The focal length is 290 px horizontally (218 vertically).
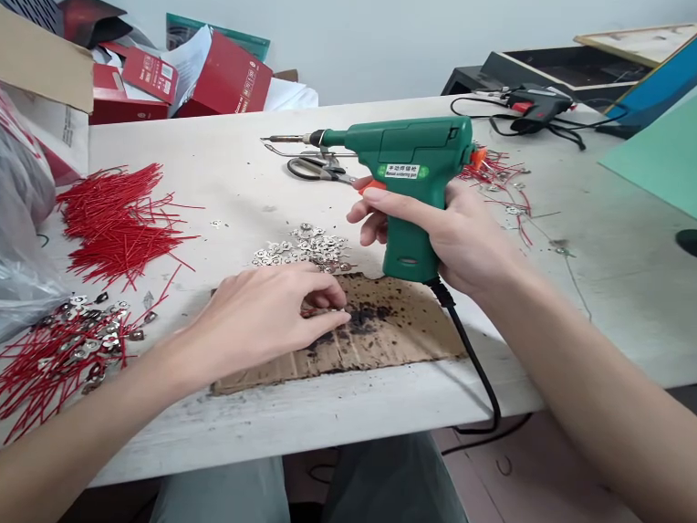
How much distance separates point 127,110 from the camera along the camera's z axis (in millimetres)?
652

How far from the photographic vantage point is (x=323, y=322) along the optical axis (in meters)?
0.23

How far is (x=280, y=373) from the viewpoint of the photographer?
23.6 centimetres

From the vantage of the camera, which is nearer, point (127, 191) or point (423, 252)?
point (423, 252)

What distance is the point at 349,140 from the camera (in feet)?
0.75

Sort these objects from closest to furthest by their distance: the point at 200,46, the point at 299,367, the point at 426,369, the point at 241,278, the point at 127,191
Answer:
the point at 241,278 < the point at 299,367 < the point at 426,369 < the point at 127,191 < the point at 200,46

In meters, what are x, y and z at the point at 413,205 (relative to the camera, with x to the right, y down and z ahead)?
(0.041, -0.050, 0.203)

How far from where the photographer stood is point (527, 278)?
0.21 m

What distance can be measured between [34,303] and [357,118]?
0.53 meters

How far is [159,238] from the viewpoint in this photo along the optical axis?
28.4 centimetres

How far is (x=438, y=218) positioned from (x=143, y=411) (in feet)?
0.76

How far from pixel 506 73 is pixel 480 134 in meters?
0.58

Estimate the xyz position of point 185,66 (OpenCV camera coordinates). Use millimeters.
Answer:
(-503, -817, 768)

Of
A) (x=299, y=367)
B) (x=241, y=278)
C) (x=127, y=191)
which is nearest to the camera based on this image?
(x=241, y=278)

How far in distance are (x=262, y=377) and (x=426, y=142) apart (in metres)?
0.26

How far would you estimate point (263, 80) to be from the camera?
849mm

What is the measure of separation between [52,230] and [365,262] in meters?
0.36

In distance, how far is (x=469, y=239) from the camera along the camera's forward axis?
0.656 ft

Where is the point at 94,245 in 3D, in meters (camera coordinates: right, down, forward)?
(-0.271, -0.020, 0.263)

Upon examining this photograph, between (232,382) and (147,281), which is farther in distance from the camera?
(147,281)

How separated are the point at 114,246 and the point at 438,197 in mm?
314

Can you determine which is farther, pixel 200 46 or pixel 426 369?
pixel 200 46

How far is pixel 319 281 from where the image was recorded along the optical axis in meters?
0.23
